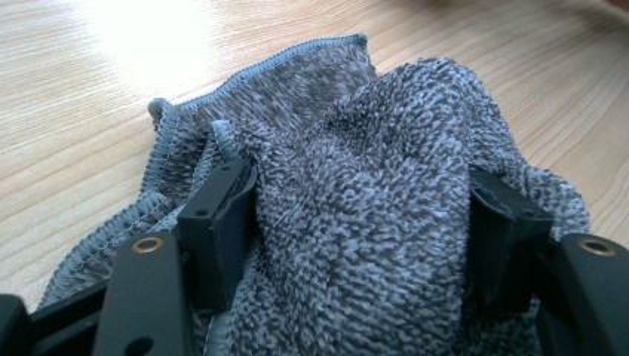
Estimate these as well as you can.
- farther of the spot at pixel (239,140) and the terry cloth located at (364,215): spot at pixel (239,140)
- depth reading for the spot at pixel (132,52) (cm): 14
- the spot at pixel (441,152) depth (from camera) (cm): 8
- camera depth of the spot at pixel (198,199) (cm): 8
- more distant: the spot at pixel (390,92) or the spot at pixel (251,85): spot at pixel (251,85)
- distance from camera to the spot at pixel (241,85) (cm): 12
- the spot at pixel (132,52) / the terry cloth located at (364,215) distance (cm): 13
